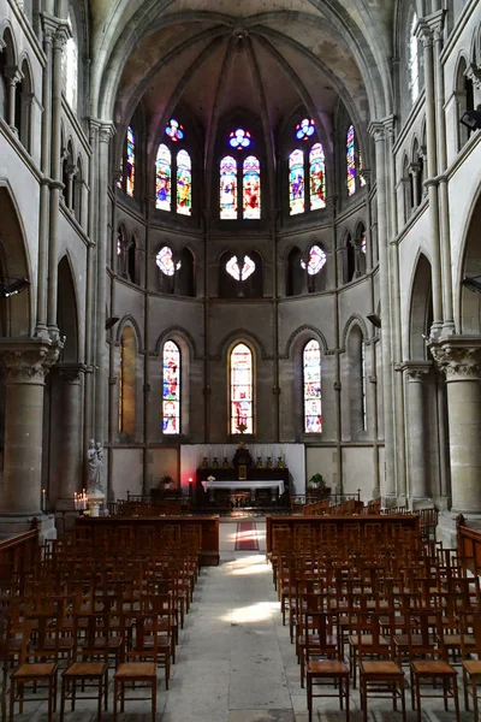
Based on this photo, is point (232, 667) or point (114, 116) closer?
point (232, 667)

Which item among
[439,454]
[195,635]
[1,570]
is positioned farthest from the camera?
[439,454]

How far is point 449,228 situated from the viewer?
67.6 feet

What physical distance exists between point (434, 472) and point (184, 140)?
2367cm

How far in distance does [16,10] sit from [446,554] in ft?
51.6

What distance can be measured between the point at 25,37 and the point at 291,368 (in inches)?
884

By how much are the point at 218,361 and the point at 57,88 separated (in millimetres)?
19256

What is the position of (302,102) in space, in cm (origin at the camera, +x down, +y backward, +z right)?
(-1347, -3881, 323)

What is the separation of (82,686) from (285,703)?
7.64 ft

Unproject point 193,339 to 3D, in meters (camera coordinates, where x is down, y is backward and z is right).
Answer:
(-1.09, -38.38, -2.45)

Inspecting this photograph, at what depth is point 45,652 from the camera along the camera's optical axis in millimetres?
8031

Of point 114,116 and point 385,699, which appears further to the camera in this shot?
point 114,116

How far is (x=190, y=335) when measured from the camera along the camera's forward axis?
38.3m

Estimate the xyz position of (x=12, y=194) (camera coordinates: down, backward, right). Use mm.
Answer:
(-3996, -17828, -5467)

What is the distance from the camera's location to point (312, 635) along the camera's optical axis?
9828mm

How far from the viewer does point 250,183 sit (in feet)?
133

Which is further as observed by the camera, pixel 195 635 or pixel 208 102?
pixel 208 102

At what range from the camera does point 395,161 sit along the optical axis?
27594 millimetres

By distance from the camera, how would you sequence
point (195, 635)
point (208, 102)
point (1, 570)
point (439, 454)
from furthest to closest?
1. point (208, 102)
2. point (439, 454)
3. point (1, 570)
4. point (195, 635)

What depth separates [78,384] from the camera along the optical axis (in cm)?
2545

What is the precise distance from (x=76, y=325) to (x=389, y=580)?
60.8ft

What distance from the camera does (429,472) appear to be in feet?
81.4

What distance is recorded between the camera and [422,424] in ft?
81.7
